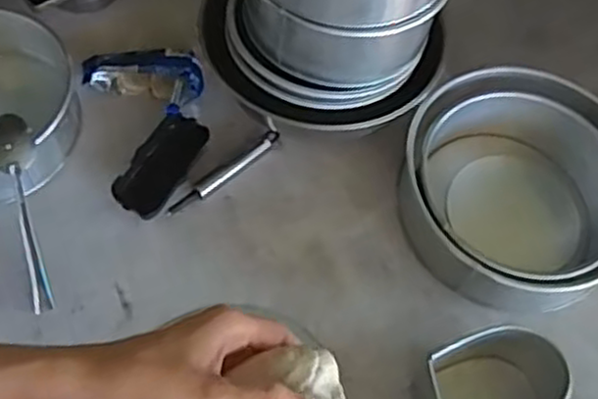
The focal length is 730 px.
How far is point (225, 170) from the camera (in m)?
0.714
